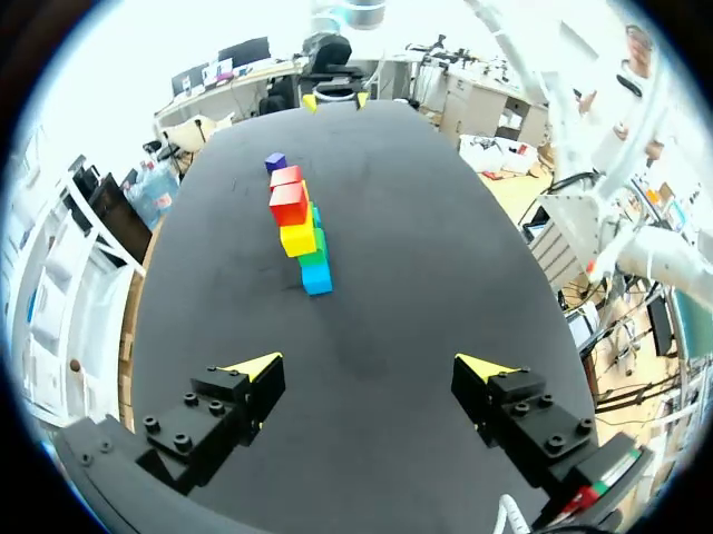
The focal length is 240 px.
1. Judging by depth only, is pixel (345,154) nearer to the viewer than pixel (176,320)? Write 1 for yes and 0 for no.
0
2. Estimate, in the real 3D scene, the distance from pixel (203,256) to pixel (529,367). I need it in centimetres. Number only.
50.6
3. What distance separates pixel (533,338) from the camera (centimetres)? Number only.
25.5
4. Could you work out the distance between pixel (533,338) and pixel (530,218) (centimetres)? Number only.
172.2
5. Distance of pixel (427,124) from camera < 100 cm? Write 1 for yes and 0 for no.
1
